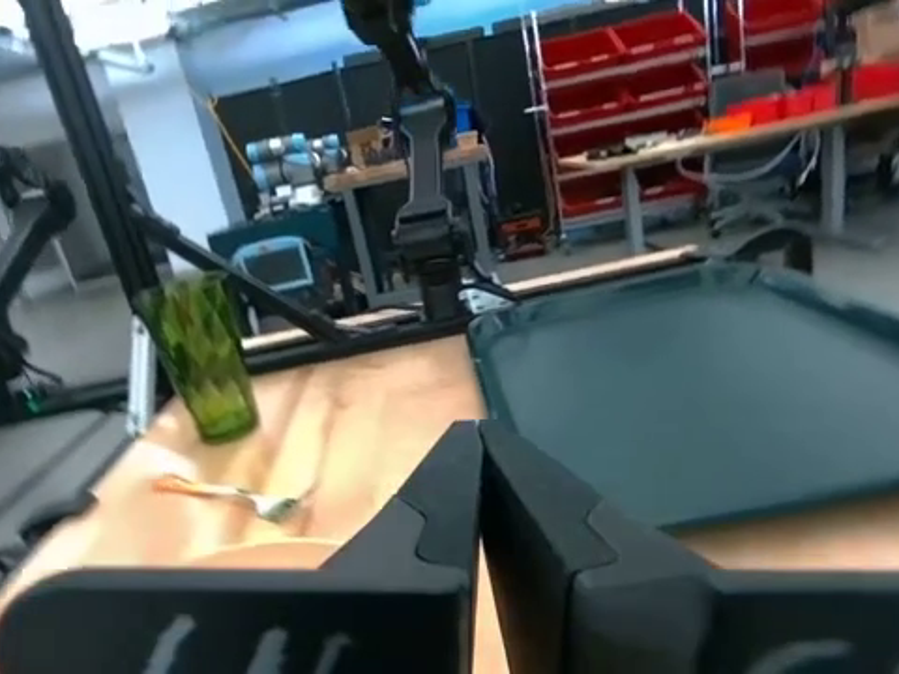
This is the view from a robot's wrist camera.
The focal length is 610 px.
Do you know how far the fingertips are from the fork (centimetres)? Tell me briefly.
I estimate 41.3 cm.
How much left-right adjustment before the fingers are lined up with the tray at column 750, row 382 (centimetres)? Tell me briefly.
Approximately 24.6 cm right.
What's the camera's distance to the tray (centimetres)? Tell me briefly.
It's about 46.4 cm away.
